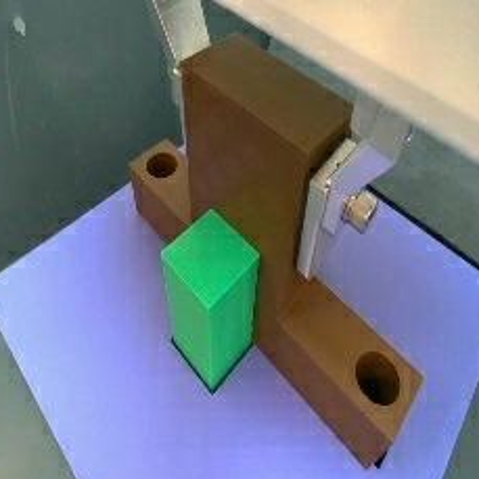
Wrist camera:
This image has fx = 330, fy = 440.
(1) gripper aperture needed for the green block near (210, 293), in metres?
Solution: 0.038 metres
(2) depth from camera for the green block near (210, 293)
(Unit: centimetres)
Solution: 12.7 centimetres
